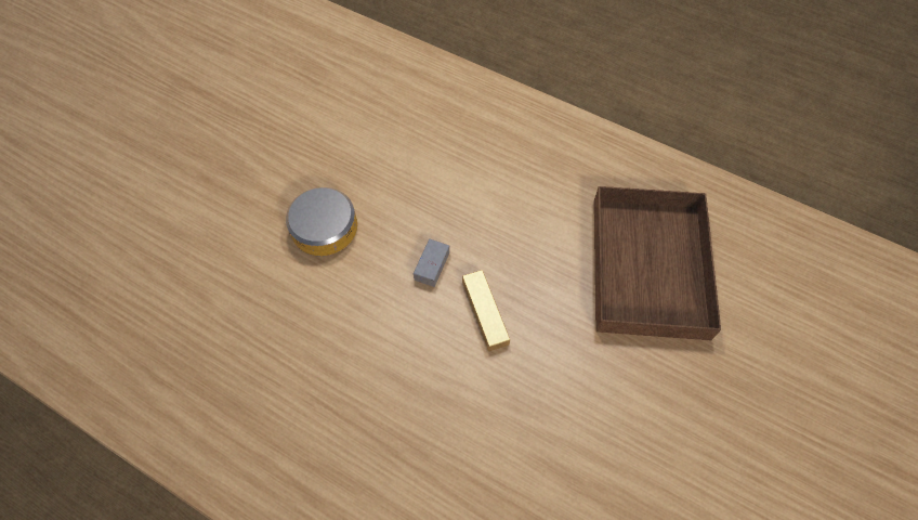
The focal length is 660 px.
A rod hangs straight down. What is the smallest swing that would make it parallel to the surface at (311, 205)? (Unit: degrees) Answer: 90
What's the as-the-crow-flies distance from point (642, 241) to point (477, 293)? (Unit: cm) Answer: 22.4
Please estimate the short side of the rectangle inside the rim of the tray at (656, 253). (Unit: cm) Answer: 13.0
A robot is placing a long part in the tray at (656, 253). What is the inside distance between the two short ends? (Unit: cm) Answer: 18.0
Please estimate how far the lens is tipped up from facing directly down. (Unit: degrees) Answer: 28
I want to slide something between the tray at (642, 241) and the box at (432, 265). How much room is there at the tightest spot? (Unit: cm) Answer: 18.0
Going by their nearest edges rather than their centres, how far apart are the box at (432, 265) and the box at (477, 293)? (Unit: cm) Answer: 2.9
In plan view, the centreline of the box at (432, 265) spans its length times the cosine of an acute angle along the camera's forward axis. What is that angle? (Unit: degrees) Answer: 21
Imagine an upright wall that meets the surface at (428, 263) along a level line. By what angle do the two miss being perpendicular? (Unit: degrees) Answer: 0
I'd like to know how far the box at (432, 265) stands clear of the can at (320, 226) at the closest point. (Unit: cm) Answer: 9.3
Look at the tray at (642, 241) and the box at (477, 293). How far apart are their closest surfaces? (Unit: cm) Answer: 10.3
